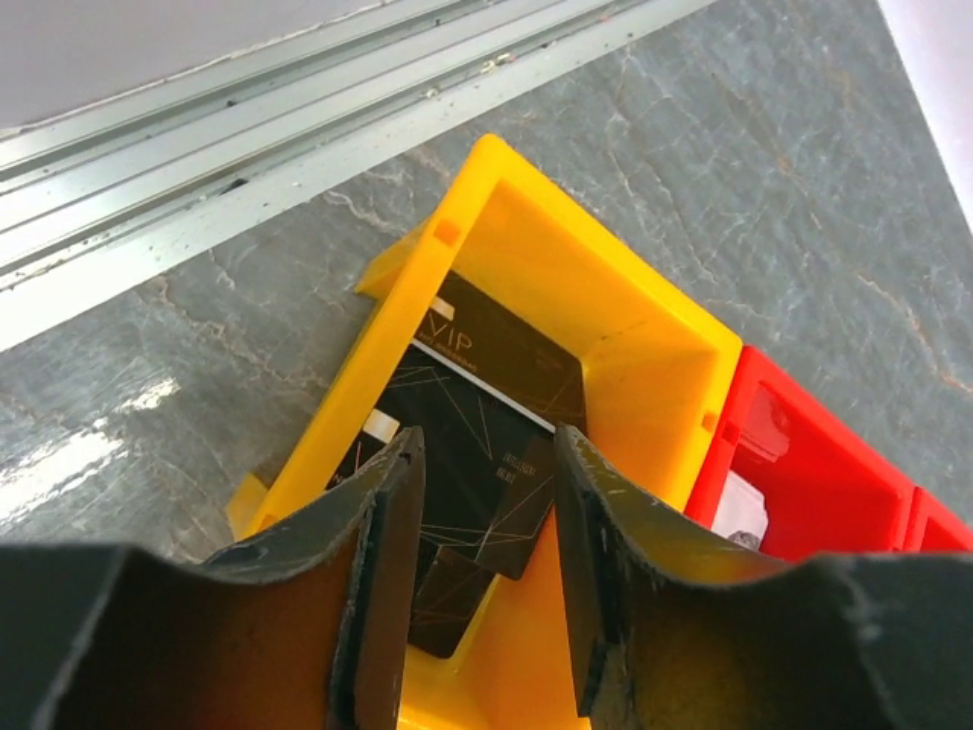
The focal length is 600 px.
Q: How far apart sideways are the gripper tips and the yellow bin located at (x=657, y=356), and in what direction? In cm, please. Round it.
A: Right: 6 cm
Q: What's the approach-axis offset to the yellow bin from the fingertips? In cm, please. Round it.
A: 7 cm
